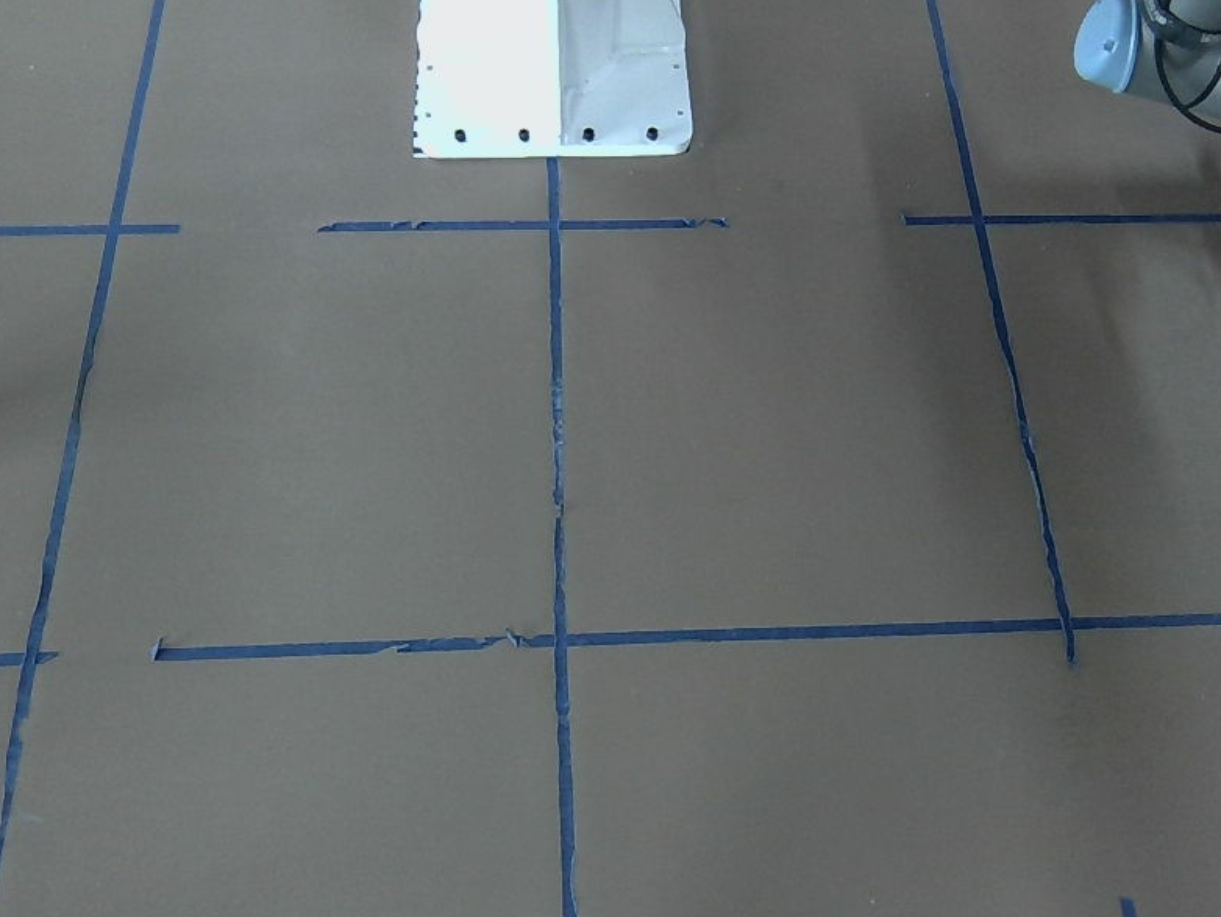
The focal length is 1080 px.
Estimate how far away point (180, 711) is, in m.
0.80
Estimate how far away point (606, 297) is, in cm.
96.8
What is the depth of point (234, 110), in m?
1.03
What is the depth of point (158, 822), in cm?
77.0
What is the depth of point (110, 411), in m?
0.90
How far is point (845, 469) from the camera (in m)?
0.91
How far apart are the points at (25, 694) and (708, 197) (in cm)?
71.3
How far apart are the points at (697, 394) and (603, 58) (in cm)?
36.1
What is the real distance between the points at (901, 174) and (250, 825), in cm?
81.5
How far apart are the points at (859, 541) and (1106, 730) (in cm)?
23.4
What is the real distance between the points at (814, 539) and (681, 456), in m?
0.13
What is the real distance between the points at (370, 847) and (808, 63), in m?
0.85
